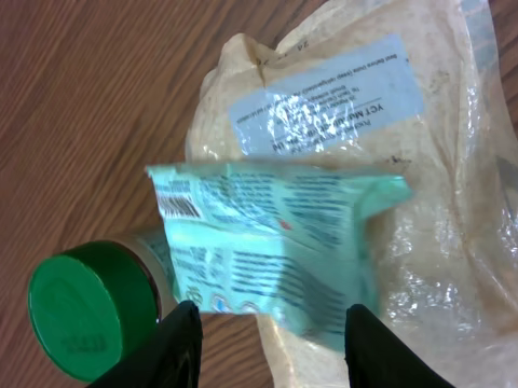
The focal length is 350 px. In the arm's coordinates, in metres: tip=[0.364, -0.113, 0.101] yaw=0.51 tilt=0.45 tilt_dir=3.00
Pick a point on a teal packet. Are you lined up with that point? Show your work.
Teal packet: at (264, 220)
Going straight down, the gripper lands at: (325, 263)
Offset right in the picture ≈ -0.024 m
Offset up in the picture ≈ 0.016 m
Picture right, in the arm's axes = (cos(yaw), sin(yaw)) = (cos(0.51), sin(0.51)) = (0.873, 0.488)
Picture up, in the arm's axes = (-sin(yaw), cos(yaw)) = (-0.488, 0.873)
Move = offset right × picture right + offset up × picture up = -0.024 × (0.873, 0.488) + 0.016 × (-0.488, 0.873) = (-0.029, 0.002) m
Goal = tip + move = (0.364, -0.113) + (-0.029, 0.002) = (0.335, -0.111) m
Length of the move = √((-0.029)² + 0.002²) = 0.029 m
Lined up (within 0.02 m)? 0.029 ≥ 0.02, so no
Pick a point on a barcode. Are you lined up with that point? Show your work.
Barcode: at (175, 206)
Going straight down, the gripper lands at: (325, 263)
Offset right in the picture ≈ -0.070 m
Offset up in the picture ≈ 0.018 m
Picture right, in the arm's axes = (cos(yaw), sin(yaw)) = (cos(0.51), sin(0.51)) = (0.873, 0.488)
Picture up, in the arm's axes = (-sin(yaw), cos(yaw)) = (-0.488, 0.873)
Move = offset right × picture right + offset up × picture up = -0.070 × (0.873, 0.488) + 0.018 × (-0.488, 0.873) = (-0.070, -0.018) m
Goal = tip + move = (0.364, -0.113) + (-0.070, -0.018) = (0.294, -0.131) m
Length of the move = √((-0.070)² + (-0.018)²) = 0.072 m
Lined up (within 0.02 m)? 0.072 ≥ 0.02, so no
